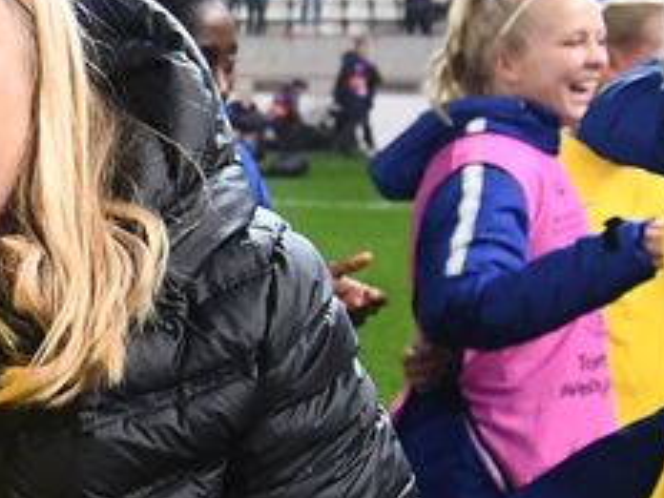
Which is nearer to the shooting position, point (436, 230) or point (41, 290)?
point (41, 290)

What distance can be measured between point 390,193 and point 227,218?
1831mm

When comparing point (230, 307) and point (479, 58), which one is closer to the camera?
point (230, 307)

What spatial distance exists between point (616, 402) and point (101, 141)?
1853 millimetres

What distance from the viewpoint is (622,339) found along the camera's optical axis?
2.89 m

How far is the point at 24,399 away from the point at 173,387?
11cm

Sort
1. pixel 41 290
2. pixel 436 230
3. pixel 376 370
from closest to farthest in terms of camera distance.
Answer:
pixel 41 290
pixel 436 230
pixel 376 370

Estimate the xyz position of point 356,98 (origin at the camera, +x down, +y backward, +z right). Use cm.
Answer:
(-161, -1658, 27)

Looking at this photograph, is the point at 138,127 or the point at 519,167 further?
the point at 519,167

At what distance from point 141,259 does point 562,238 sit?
1.67 metres

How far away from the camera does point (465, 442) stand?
267cm

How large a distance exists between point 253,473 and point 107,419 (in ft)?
0.42

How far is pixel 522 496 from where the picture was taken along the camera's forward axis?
5.77 ft

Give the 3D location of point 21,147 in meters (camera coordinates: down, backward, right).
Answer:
(-0.07, -1.14, -0.23)

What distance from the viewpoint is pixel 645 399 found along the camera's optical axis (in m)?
2.86

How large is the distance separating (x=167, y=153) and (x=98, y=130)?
2.1 inches

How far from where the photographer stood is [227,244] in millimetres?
1133

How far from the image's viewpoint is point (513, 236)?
245cm

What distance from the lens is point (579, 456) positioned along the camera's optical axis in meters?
1.77

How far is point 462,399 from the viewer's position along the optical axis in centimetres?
270

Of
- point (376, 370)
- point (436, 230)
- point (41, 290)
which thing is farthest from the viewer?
point (376, 370)

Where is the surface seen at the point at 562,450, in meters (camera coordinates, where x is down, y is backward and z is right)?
(0.36, -2.66, 0.41)

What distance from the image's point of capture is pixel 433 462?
269 centimetres
